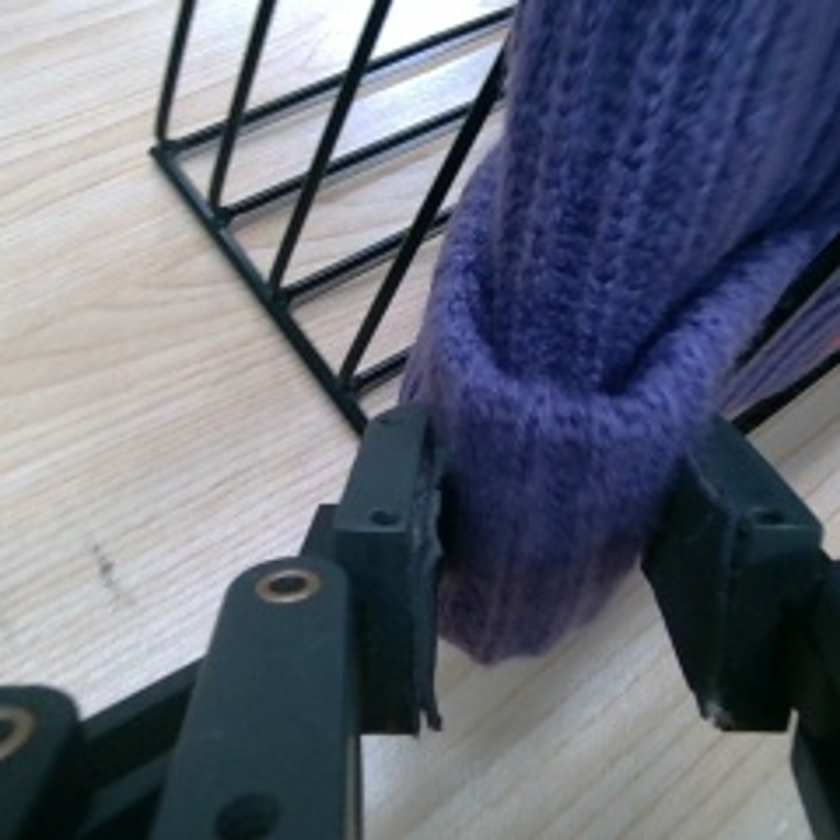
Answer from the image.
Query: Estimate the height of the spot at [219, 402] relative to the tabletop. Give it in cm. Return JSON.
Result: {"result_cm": 0.0}
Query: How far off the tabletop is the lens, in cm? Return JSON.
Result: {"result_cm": 16.2}
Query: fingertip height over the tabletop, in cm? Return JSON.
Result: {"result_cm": 6.0}
